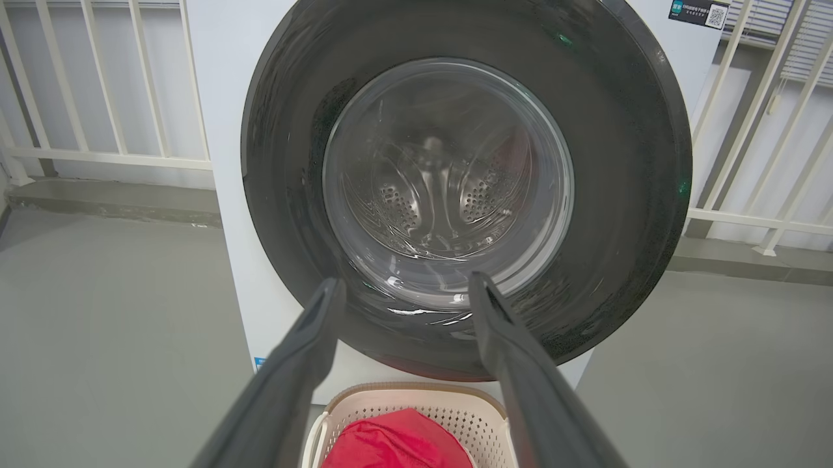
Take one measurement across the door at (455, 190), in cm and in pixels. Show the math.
Actual size ≈ 46.7 cm
Edge pixels: (245, 190), (690, 190)
Size in pixels = 690 - 245 = 445 px
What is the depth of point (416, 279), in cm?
46.1
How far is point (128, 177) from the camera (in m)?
1.271
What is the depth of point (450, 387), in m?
0.507
